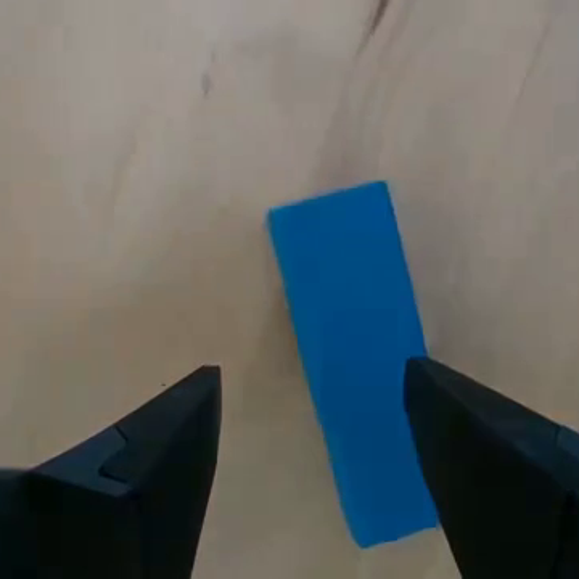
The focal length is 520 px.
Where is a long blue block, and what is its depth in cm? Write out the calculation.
Pixel: (333, 232)
Endpoints: (325, 196), (408, 533)
Size in pixels = sqrt((408 - 325)**2 + (533 - 196)**2) = 347 px
Real size ~ 8.8 cm
Depth = focal length * real size / size in pixels = 520 * 8.8 / 347 = 13.2 cm
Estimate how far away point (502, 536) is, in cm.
7.0
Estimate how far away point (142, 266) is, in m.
0.139
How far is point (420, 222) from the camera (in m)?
0.144
